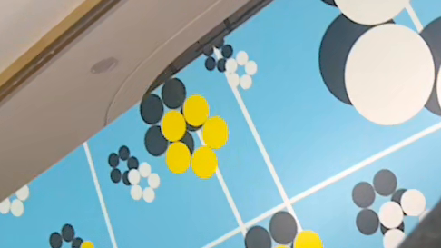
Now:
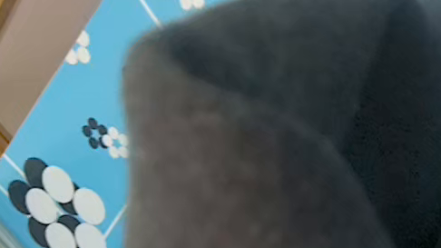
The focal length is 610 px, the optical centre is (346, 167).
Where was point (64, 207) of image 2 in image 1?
out of view
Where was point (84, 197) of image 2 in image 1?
out of view
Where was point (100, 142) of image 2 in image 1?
out of view
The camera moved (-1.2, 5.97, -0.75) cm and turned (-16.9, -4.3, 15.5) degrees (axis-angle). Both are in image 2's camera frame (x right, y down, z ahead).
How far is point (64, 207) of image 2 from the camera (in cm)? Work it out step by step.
Match in image 1: out of view, so can't triangulate
Estimated depth ≈ 90.6 cm
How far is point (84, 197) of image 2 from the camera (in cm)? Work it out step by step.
Match in image 1: out of view, so can't triangulate
Estimated depth ≈ 88.5 cm
